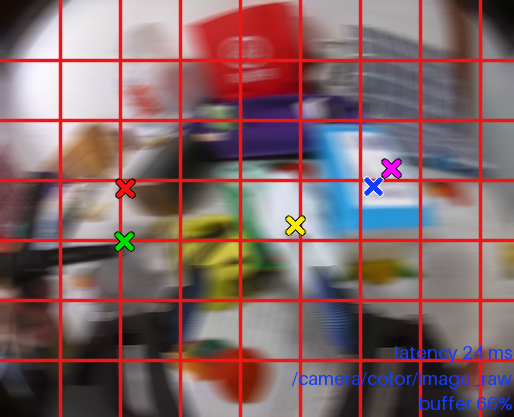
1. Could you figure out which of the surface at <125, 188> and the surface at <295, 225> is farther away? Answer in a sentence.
Out of the surface at <125, 188> and the surface at <295, 225>, the one further from the camera is the surface at <125, 188>.
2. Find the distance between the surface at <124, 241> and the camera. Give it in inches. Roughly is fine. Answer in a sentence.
The depth of the surface at <124, 241> is 9 in.
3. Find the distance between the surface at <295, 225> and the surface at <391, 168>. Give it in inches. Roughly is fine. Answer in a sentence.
Measured point to point, the surface at <295, 225> and the surface at <391, 168> are 4 in apart.
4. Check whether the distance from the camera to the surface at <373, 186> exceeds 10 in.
No
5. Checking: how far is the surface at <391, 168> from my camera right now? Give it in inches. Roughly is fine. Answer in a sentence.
The surface at <391, 168> is at a depth of 6 in.
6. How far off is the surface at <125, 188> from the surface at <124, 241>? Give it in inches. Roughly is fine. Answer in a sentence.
Measured in 3D, the distance from the surface at <124, 241> to the surface at <125, 188> is 3 in.
